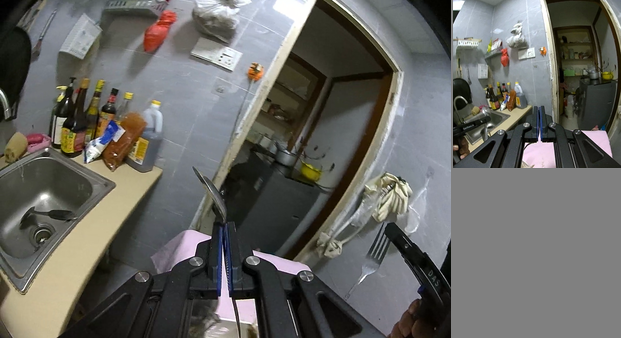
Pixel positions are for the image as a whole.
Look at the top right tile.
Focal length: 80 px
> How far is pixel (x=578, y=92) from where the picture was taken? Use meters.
1.445
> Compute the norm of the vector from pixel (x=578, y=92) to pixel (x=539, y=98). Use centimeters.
104.2
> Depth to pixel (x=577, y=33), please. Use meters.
1.537
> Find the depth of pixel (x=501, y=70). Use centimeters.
87.6
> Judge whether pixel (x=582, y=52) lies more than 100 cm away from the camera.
yes
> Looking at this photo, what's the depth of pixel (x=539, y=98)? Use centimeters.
75.7
